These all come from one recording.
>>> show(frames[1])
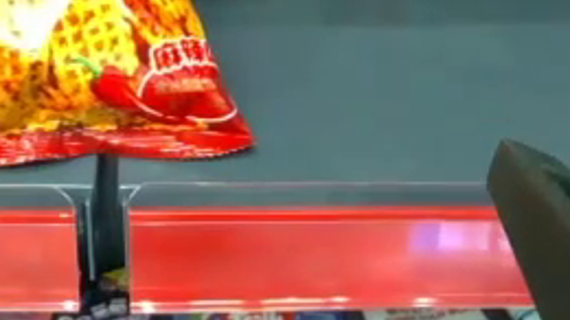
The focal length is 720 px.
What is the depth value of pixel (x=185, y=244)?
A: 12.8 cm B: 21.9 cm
B
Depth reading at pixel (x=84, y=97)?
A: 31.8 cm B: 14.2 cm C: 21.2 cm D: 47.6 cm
C
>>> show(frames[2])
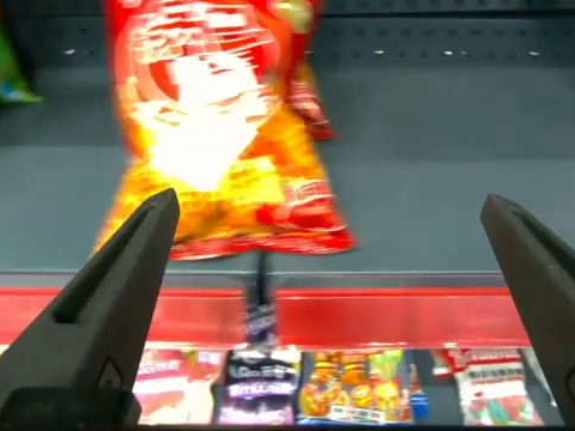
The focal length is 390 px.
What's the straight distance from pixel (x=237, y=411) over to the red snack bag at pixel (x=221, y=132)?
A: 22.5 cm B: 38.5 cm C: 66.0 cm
B
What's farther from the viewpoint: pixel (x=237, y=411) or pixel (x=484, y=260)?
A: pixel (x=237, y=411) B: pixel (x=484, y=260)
A
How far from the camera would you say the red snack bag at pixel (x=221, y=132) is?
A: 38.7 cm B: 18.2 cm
B
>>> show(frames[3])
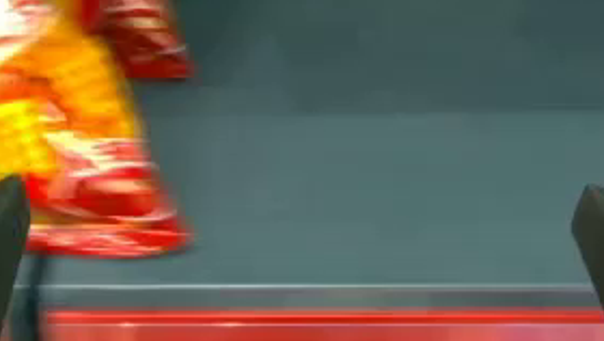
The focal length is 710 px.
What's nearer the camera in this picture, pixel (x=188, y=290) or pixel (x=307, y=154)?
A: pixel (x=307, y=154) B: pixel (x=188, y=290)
B
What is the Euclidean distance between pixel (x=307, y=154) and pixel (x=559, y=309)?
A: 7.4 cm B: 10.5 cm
B
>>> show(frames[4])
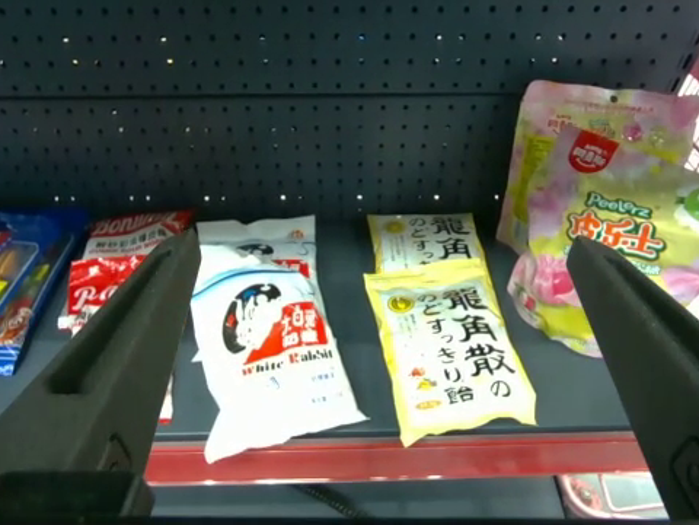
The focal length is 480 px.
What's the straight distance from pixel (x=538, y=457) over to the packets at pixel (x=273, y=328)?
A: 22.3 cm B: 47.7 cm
A
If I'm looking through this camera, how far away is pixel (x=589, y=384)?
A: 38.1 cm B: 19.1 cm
A
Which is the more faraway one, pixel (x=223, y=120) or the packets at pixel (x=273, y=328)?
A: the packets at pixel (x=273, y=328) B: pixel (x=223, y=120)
B
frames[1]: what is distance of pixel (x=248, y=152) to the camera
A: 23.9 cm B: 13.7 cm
A
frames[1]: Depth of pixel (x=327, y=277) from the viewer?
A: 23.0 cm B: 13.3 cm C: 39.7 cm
A
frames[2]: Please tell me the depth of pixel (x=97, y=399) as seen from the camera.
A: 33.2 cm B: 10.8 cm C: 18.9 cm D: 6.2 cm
D
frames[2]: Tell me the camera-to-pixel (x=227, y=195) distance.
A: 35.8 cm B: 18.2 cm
B
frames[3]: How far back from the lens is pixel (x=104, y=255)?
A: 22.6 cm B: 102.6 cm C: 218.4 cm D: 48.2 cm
A
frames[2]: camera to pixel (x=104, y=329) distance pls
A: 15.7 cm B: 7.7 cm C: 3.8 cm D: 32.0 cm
B
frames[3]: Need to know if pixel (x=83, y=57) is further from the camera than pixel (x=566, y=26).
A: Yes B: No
B
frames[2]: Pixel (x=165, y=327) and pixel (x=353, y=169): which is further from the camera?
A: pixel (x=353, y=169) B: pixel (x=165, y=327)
A
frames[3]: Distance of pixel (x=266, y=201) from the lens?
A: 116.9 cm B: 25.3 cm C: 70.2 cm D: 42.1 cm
B
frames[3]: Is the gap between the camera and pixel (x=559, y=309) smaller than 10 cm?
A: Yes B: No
B
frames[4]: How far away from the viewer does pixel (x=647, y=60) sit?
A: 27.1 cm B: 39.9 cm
B
